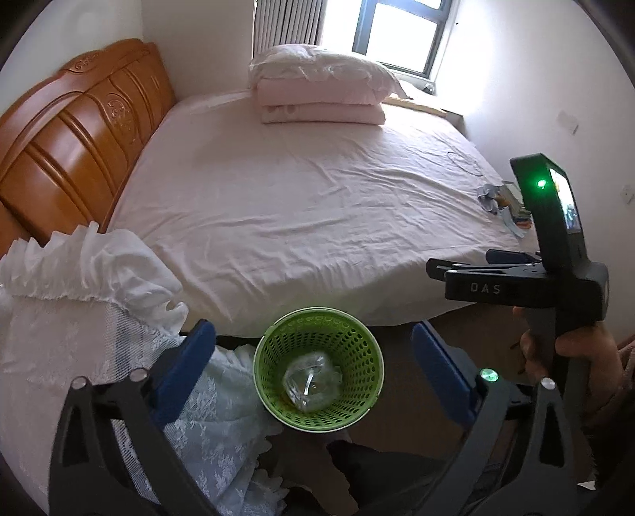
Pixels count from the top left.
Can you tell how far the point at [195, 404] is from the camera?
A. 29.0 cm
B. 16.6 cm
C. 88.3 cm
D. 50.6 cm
A
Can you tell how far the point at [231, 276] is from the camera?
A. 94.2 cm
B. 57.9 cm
B
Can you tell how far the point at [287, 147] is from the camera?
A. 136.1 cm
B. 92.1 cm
B
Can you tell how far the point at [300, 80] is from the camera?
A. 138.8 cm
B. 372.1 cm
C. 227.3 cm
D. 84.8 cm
D
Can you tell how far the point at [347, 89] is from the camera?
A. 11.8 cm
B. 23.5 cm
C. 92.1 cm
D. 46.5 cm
C
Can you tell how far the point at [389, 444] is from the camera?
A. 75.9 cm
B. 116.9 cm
A
